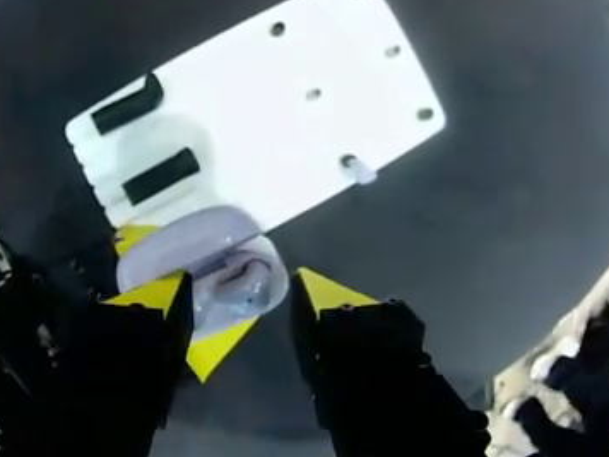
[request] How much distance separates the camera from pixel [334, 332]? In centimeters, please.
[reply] Approx. 9.0cm
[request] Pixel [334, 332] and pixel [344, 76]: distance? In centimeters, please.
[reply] Approx. 23.7cm
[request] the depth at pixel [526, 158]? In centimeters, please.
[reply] Approx. 32.8cm
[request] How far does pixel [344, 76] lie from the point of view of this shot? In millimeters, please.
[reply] Approx. 274mm
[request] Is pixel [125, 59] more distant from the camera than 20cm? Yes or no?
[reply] Yes
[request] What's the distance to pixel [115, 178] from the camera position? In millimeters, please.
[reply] Approx. 265mm
